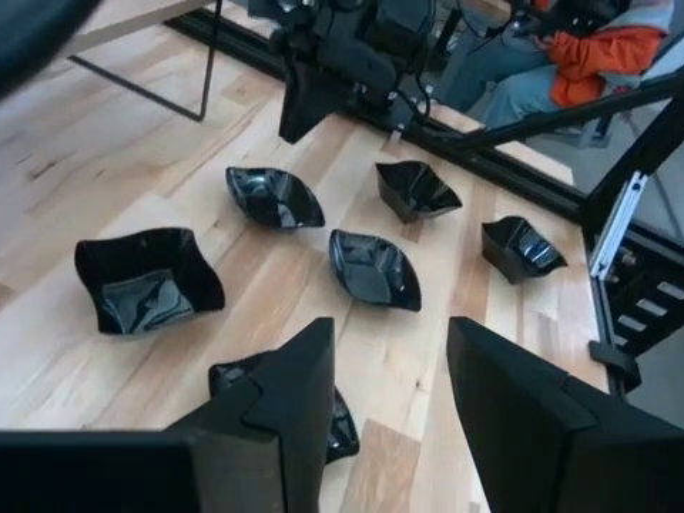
What's the z-distance of the spot at 465,195 from the camera?
A. 12.7 inches
B. 24.8 inches
C. 94.4 inches
D. 48.4 inches
Answer: B. 24.8 inches
The spot at 614,27 — depth?
A. 69.8 inches
B. 391.4 inches
C. 220.3 inches
D. 124.0 inches
Answer: A. 69.8 inches
For this photo, is the spot at 141,99 or the spot at 53,223 closer to the camera?
A. the spot at 141,99
B. the spot at 53,223
Answer: B. the spot at 53,223
